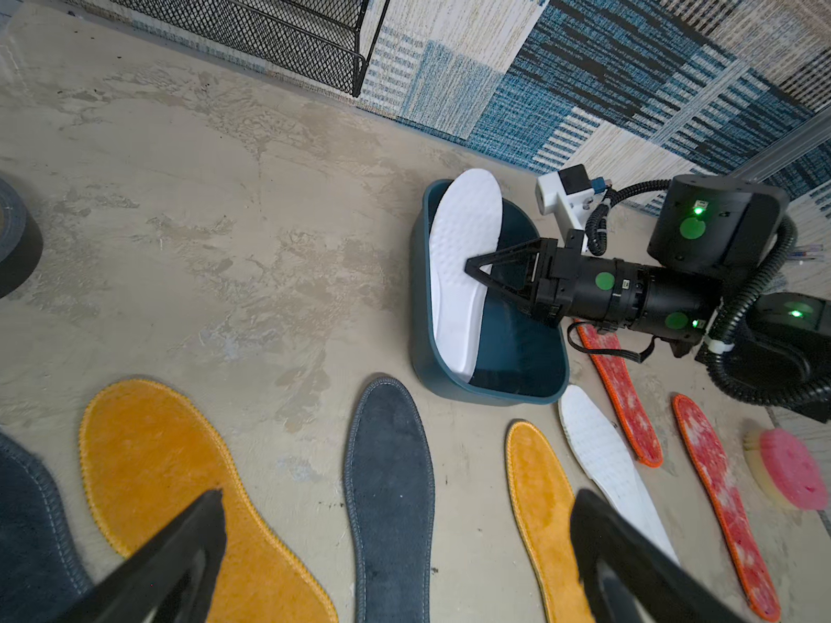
For alignment with the white insole at (467, 219), the direction of travel is right.
The axial distance from the jaws to the white insole at (467, 219) is 33.6 centimeters.
In the left-right direction, the teal storage box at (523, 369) is displaced from the claw by 14.2 centimeters to the right.
Moving straight along its axis, the tool tip reaches the level of the teal storage box after 26.8 centimeters.
